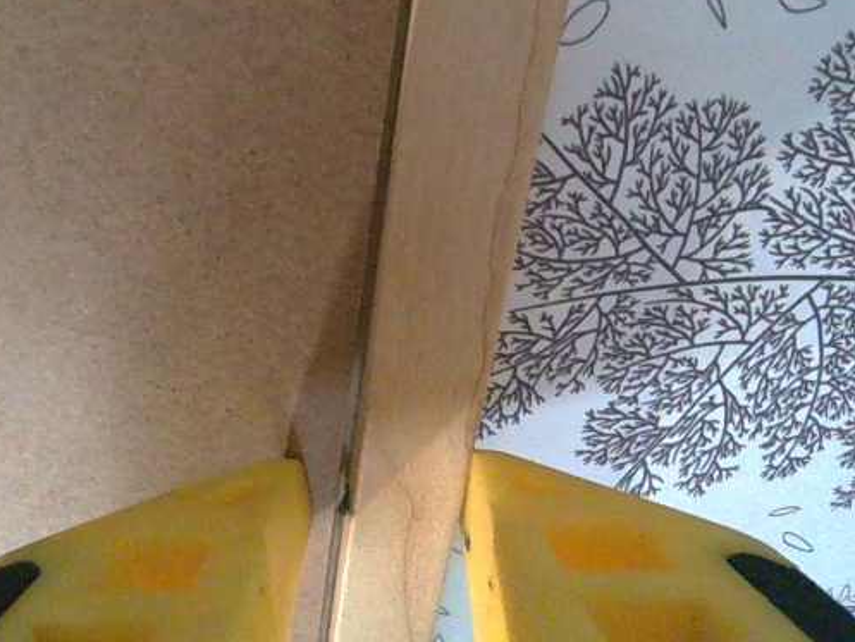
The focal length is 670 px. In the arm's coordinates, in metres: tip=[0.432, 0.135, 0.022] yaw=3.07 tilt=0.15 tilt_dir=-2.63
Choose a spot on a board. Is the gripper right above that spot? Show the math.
Board: pixel (90, 126)
Spot straight below the gripper: (374, 475)
Offset right in the picture ≈ -0.033 m
Offset up in the picture ≈ 0.050 m
Picture right, in the arm's axes = (cos(yaw), sin(yaw)) = (cos(3.07), sin(3.07)) = (-0.997, 0.072)
Picture up, in the arm's axes = (-sin(yaw), cos(yaw)) = (-0.072, -0.997)
Move = offset right · picture right + offset up · picture up = -0.033 · (-0.997, 0.072) + 0.050 · (-0.072, -0.997) = (0.029, -0.052) m
Goal = tip + move = (0.432, 0.135) + (0.029, -0.052) = (0.461, 0.083) m
Length of the move = √(0.029² + (-0.052)²) = 0.060 m
Lined up (within 0.02 m)? 0.060 ≥ 0.02, so no
